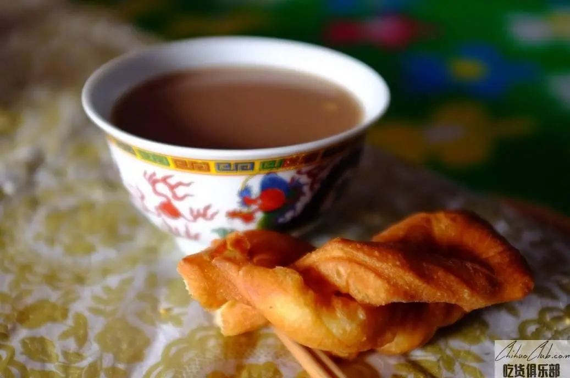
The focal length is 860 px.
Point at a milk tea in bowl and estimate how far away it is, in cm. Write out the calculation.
Pixel: (234, 133)
Opposite edges: (107, 135), (383, 112)
Size in pixels = sqrt((383 - 107)^2 + (135 - 112)^2) = 277 px
Physical size ≈ 10.9 cm
Distance from the camera = focal length * physical size / size in pixels = 860 * 10.9 / 277 = 33.8 cm
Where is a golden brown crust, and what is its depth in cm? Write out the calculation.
Pixel: (370, 282)
Opposite edges: (199, 299), (526, 268)
Size in pixels = sqrt((526 - 199)^2 + (299 - 268)^2) = 328 px
Physical size ≈ 10.9 cm
Distance from the camera = focal length * physical size / size in pixels = 860 * 10.9 / 328 = 28.6 cm
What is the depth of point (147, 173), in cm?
31.7
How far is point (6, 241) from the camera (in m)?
0.362
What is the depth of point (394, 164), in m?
0.432
